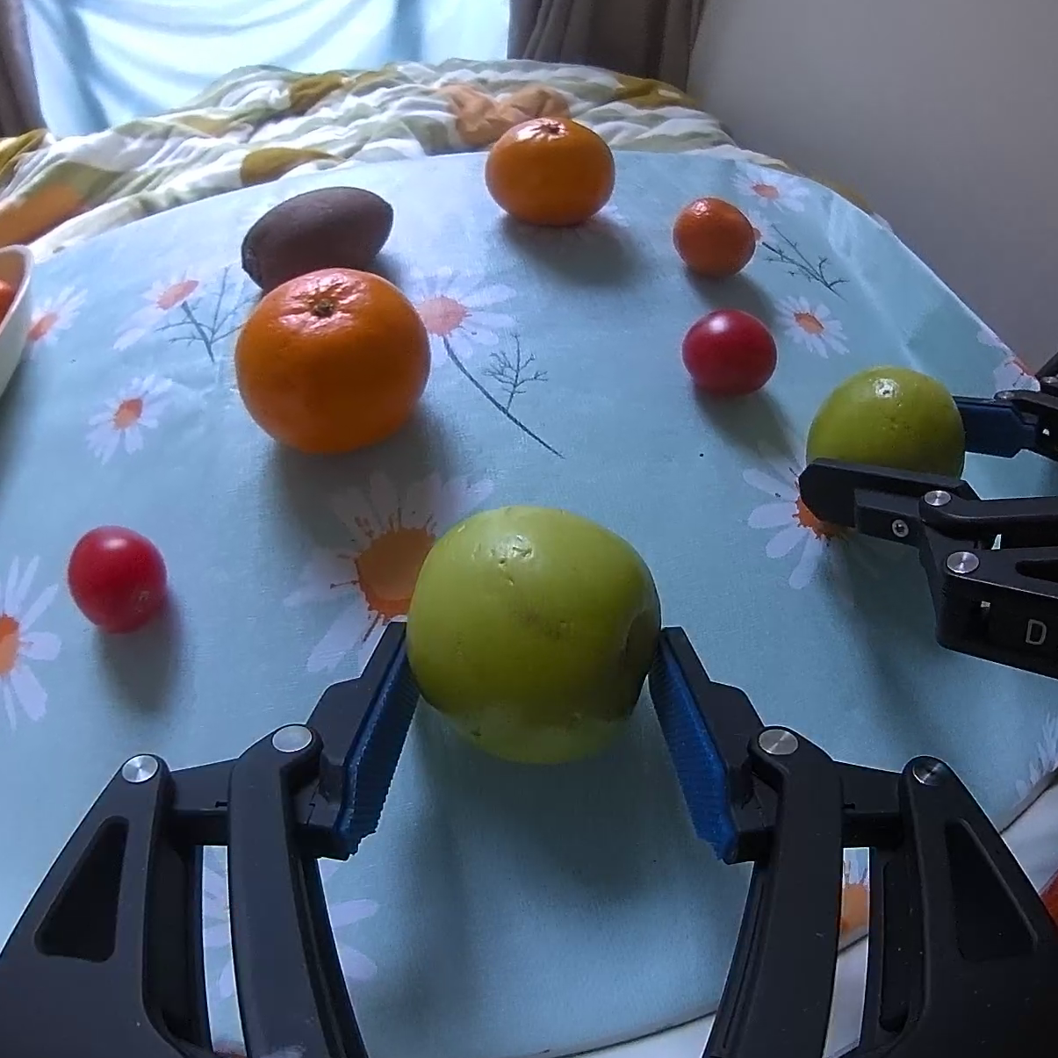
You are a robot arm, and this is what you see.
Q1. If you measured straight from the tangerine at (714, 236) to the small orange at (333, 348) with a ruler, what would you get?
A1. 0.164 metres

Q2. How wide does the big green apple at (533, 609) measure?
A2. 0.047 metres

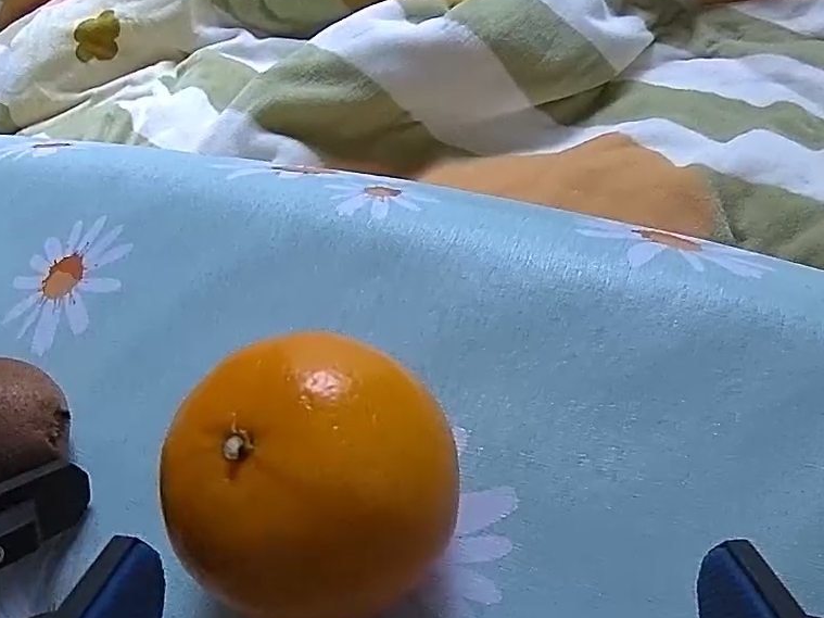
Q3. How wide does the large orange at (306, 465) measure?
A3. 0.053 metres

